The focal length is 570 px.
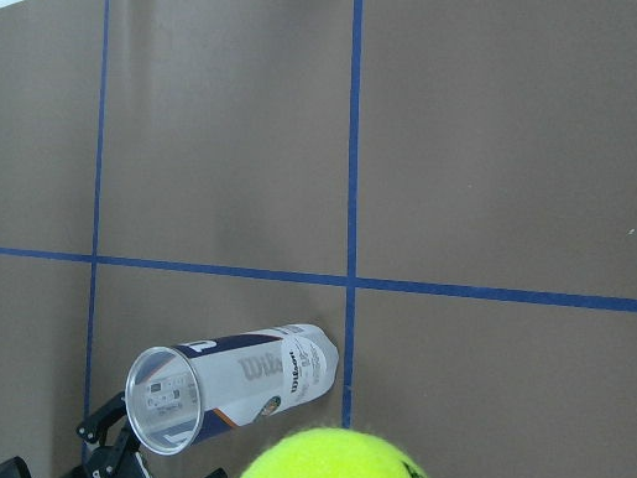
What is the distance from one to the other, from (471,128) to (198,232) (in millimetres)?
339

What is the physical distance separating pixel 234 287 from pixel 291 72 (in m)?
0.249

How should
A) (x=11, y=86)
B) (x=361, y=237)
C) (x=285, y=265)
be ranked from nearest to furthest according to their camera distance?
(x=361, y=237), (x=285, y=265), (x=11, y=86)

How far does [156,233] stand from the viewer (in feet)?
2.360

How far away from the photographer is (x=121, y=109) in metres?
0.759

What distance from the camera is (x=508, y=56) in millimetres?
501

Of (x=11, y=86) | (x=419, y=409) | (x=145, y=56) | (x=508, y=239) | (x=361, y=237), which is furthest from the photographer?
(x=11, y=86)

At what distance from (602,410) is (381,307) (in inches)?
7.88

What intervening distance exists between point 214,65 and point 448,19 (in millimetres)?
285

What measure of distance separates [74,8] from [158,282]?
440mm

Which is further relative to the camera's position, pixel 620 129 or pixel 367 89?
pixel 367 89

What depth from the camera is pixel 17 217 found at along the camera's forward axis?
2.886 ft

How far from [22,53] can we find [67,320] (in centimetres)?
43.7

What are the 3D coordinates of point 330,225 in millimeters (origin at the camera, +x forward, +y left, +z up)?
(588, -13, 13)

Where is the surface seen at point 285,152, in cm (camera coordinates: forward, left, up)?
(62.0, 3.7, 9.4)

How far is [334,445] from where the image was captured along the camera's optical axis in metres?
0.157

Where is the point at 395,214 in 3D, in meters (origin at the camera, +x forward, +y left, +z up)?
(0.552, -0.073, 0.023)

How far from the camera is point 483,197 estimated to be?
51.0 cm

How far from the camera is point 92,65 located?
0.795 meters

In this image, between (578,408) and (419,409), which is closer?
(578,408)

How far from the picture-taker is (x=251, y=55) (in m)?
0.646

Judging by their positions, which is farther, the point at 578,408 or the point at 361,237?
the point at 361,237

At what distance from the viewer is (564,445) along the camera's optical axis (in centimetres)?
47.3
